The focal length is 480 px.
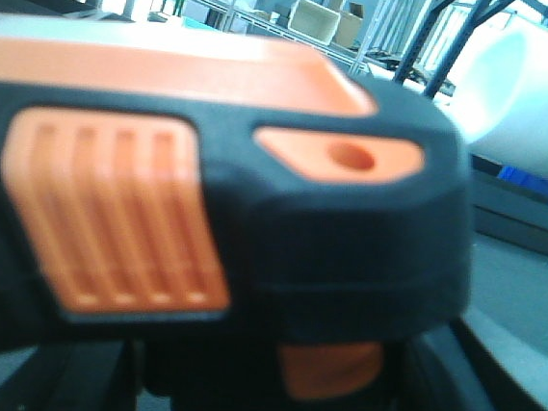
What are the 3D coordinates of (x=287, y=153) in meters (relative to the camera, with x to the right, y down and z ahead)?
(0.002, -0.006, 0.054)

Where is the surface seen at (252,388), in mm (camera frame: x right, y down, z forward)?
(-4, 31, 84)

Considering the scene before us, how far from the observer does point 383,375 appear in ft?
0.29

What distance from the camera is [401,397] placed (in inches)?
3.38

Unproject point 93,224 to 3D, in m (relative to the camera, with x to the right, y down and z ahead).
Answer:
(-0.020, 0.002, 0.052)

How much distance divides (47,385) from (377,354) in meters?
0.05

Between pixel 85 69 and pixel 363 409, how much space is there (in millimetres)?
72

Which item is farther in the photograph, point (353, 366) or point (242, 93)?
point (353, 366)

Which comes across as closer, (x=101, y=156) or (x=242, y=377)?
(x=101, y=156)

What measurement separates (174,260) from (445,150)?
3.4 centimetres

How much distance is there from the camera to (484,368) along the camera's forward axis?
0.246 ft

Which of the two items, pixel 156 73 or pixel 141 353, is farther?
pixel 141 353

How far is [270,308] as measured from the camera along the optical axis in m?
0.06

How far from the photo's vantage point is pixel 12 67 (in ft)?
0.19

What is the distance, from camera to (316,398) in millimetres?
84

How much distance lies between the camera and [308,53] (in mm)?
76

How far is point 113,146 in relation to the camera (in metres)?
0.05

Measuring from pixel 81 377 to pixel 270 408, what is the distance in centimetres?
3.2

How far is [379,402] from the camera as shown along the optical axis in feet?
0.29

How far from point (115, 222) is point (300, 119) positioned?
25 millimetres
